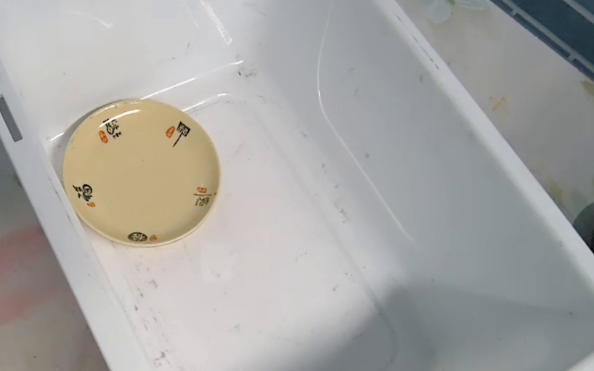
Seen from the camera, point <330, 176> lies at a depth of 53 cm.
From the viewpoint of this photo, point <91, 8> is 40 cm away.
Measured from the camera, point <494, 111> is 66 cm away.
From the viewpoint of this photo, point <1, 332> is 36 cm away.
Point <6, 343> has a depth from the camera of 36 cm.
